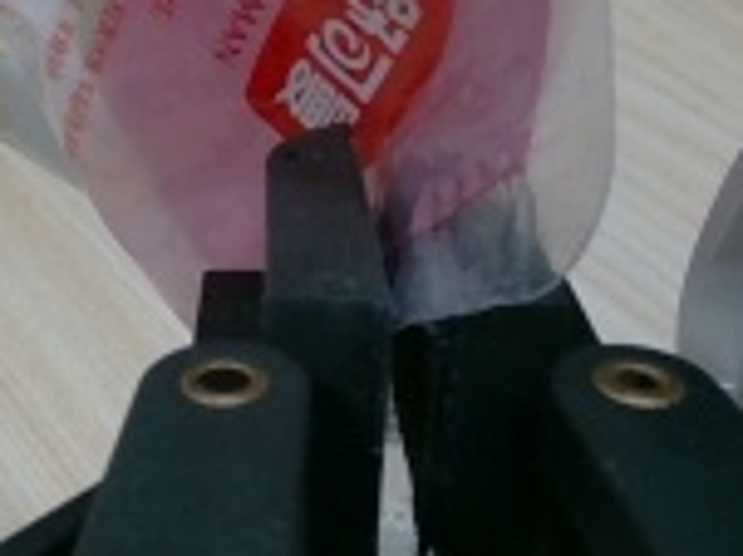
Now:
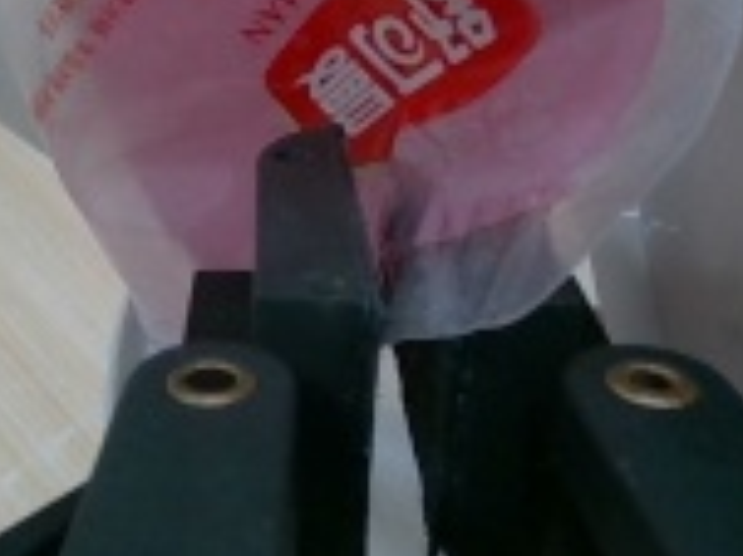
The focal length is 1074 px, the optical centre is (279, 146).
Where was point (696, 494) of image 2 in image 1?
on the gripper
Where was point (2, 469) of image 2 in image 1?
hidden
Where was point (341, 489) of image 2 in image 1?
on the gripper
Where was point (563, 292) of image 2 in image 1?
on the gripper
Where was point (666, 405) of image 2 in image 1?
on the gripper
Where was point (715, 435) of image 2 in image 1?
on the gripper
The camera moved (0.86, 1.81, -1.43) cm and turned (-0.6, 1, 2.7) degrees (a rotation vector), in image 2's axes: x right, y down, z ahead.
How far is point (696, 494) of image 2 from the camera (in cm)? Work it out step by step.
Match in image 1: it moves with the camera, so can't triangulate
Depth ~ 6.0 cm
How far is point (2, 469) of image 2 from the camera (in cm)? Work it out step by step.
Match in image 1: hidden, so can't triangulate
Depth ~ 28.0 cm
